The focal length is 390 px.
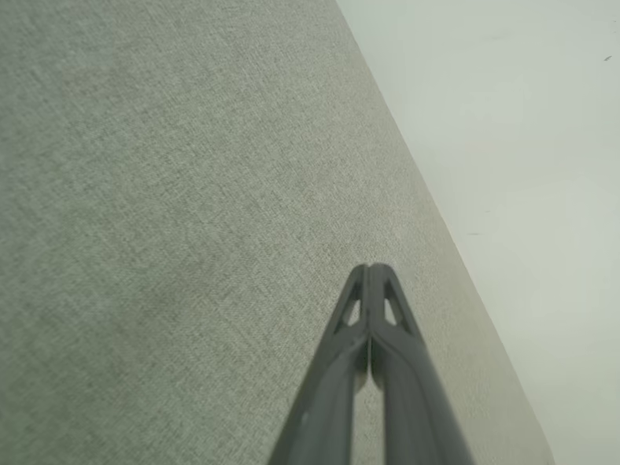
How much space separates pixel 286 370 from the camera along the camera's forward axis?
19.0 cm

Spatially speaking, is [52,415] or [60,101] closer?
[52,415]

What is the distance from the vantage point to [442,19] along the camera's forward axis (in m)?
0.54

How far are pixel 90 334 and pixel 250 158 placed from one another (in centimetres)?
12.5

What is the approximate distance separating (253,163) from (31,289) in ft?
0.41

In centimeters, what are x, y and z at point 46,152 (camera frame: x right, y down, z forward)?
(-9.1, -2.8, 14.6)

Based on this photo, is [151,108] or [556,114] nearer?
[151,108]

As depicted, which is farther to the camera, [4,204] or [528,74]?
[528,74]

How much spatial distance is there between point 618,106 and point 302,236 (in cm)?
51.2

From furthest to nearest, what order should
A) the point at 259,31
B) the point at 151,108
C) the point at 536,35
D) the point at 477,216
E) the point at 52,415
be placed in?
the point at 477,216 → the point at 536,35 → the point at 259,31 → the point at 151,108 → the point at 52,415

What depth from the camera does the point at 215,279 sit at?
179 mm

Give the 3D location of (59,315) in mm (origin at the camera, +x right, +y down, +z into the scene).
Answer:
(-81, 27, 132)

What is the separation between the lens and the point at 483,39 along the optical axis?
527mm

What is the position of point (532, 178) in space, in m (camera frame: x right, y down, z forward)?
(0.350, -0.087, 0.563)

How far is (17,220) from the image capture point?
0.13 m

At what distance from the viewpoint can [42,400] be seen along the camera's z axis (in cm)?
12.2

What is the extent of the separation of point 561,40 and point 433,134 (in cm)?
21.0

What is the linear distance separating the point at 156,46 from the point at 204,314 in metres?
0.13

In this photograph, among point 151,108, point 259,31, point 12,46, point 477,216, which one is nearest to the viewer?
point 12,46

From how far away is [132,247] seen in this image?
15.7 centimetres

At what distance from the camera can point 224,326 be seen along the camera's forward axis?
17.4 cm

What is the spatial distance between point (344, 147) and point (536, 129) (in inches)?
14.88

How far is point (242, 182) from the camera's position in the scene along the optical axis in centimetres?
21.3
